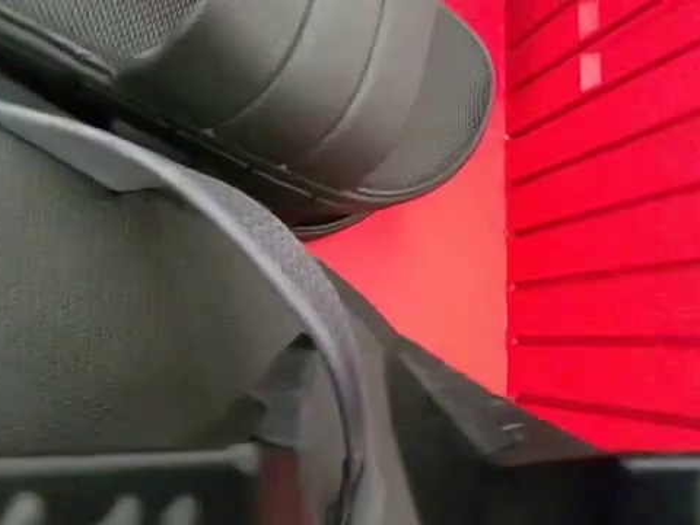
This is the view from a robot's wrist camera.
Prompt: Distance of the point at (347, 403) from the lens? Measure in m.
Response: Approximately 0.096 metres.

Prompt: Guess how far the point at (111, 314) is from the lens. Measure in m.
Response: Looks like 0.103 metres.

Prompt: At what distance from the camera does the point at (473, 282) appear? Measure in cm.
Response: Depth: 28.2 centimetres.

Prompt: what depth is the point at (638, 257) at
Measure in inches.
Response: The camera is 9.1 inches from the point at (638, 257).

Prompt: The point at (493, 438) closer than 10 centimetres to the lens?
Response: yes

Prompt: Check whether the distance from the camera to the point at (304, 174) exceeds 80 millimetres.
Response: yes

